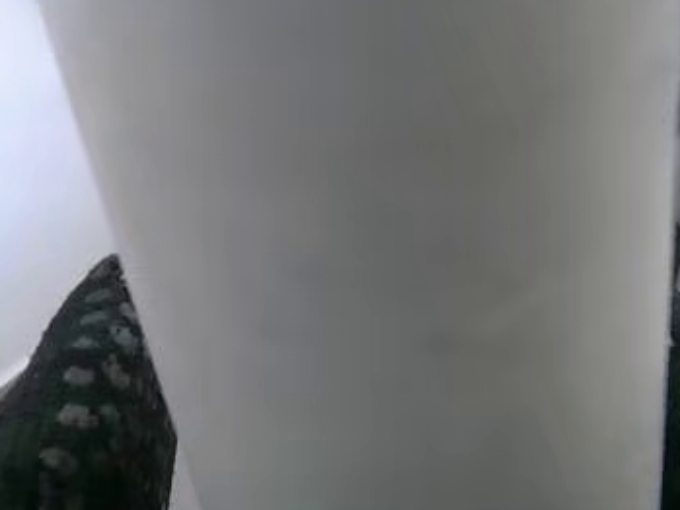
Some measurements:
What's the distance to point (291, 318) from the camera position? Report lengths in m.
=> Close to 0.053 m.
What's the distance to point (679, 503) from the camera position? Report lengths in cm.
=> Somewhere near 6.8 cm.
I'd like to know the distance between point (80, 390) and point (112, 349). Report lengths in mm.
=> About 5 mm.
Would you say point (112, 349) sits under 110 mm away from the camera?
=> yep
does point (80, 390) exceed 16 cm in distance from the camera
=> nope
